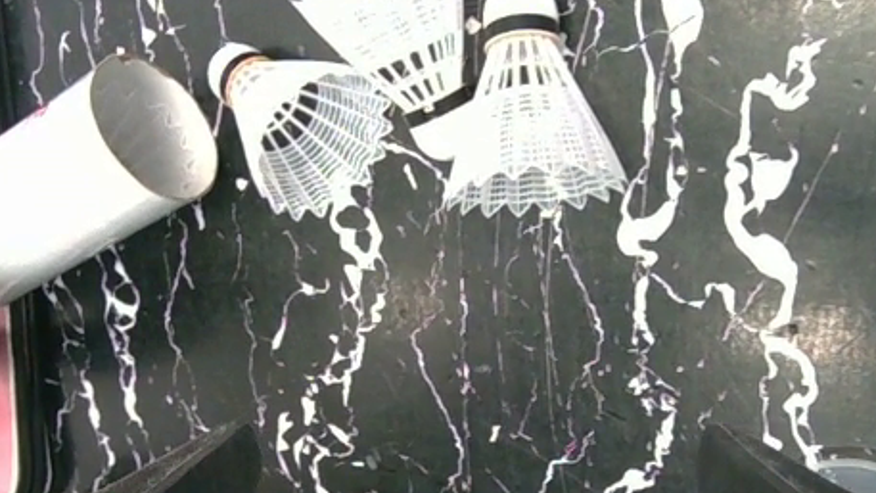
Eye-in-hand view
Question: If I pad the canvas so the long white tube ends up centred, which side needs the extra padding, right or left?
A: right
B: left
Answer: B

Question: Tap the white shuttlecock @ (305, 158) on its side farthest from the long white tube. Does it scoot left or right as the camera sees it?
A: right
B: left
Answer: B

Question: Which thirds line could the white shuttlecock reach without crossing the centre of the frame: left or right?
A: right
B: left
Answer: B

